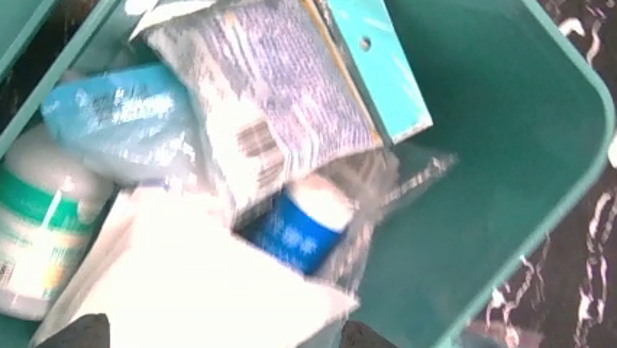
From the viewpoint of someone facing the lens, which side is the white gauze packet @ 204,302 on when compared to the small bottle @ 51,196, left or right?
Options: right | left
left
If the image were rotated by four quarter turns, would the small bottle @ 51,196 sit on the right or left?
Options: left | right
left
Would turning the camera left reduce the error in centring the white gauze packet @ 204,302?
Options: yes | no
yes
